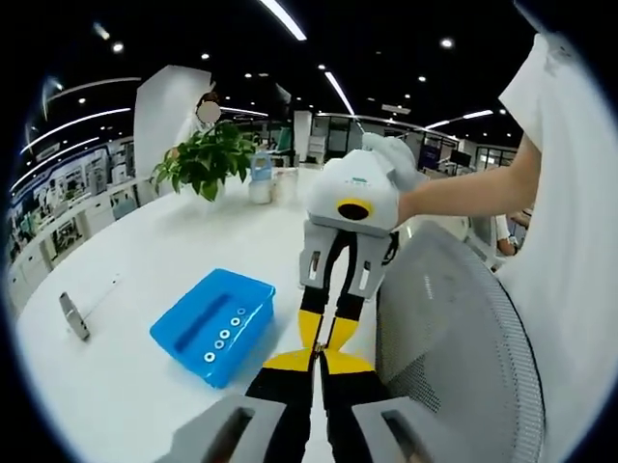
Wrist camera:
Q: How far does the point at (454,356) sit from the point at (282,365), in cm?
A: Roughly 21.3 cm
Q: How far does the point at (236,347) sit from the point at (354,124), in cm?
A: Roughly 592.8 cm
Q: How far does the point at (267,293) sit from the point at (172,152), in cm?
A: Roughly 62.7 cm
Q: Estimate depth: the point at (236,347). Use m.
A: Roughly 0.205 m
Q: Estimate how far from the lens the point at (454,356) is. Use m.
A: Roughly 0.179 m
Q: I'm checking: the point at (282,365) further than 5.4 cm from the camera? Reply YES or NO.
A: YES
